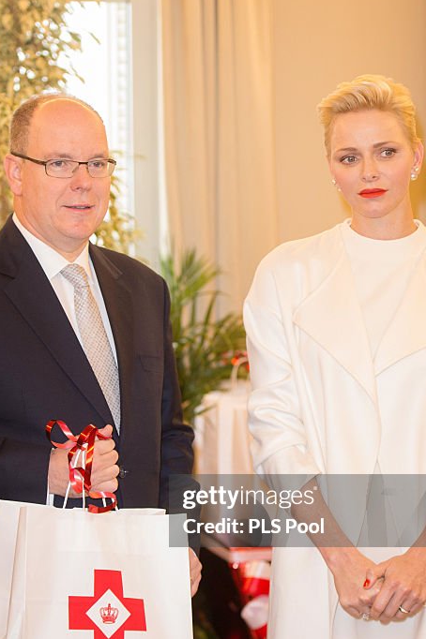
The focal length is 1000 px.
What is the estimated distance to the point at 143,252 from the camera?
16.0 feet

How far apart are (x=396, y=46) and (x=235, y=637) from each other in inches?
127

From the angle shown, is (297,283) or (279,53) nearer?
(297,283)

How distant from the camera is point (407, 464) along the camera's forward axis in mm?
1857

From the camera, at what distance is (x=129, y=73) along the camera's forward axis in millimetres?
4941

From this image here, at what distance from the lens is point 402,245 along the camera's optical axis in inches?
78.6

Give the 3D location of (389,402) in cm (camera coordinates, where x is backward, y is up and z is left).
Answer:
(-188, -16, -34)

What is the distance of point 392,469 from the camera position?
6.11 feet

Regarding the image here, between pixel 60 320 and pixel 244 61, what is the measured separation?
3.22m

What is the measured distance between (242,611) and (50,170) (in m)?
1.53

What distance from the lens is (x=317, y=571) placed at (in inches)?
72.7

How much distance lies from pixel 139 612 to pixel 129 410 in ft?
1.31

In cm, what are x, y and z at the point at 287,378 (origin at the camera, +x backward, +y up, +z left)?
(-192, -11, -14)

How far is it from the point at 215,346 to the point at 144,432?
2.46 meters

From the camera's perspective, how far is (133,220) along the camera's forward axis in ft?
15.7

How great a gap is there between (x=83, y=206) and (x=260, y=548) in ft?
4.49

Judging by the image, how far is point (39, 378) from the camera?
5.79 feet

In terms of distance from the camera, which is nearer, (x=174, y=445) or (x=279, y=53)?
(x=174, y=445)

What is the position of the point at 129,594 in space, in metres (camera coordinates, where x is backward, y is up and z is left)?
(-1.59, -0.44, 0.13)

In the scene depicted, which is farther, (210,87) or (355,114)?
(210,87)

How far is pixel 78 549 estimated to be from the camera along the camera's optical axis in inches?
62.2
